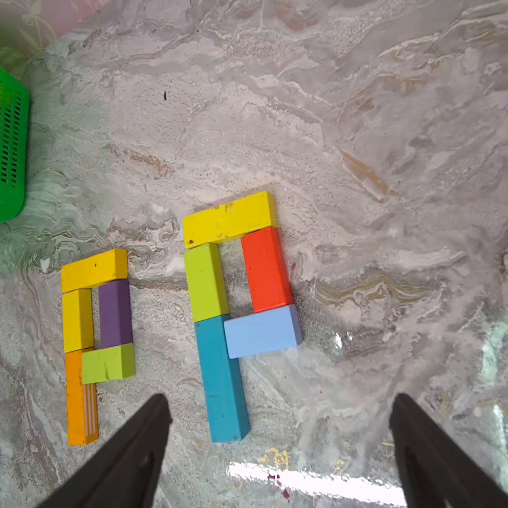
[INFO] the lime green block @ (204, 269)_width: 33 mm
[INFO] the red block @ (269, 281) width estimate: 31 mm
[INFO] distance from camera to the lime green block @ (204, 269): 251 mm
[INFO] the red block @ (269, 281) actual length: 59 mm
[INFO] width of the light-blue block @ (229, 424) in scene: 32 mm
